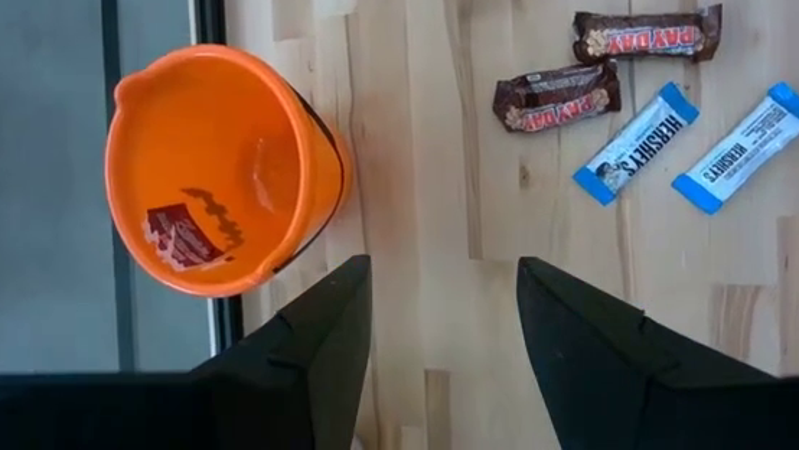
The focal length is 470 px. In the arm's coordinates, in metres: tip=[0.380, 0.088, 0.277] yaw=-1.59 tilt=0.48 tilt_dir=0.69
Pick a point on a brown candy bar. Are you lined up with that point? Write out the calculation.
Brown candy bar: at (661, 33)
Spot straight below the gripper: (531, 222)
Error right in the picture ≈ 0.091 m
Error up in the picture ≈ 0.134 m
Picture right, in the arm's axes = (cos(yaw), sin(yaw)) = (cos(-1.59), sin(-1.59)) = (-0.019, -1.000)
Picture up, in the arm's axes = (-sin(yaw), cos(yaw)) = (1.000, -0.019)
Move = error right × picture right + error up × picture up = 0.091 × (-0.019, -1.000) + 0.134 × (1.000, -0.019) = (0.132, -0.094) m
Goal = tip + move = (0.380, 0.088) + (0.132, -0.094) = (0.512, -0.006) m
Distance to move = √(0.132² + (-0.094)²) = 0.162 m
Lined up (within 0.02 m)? 0.162 ≥ 0.02, so no
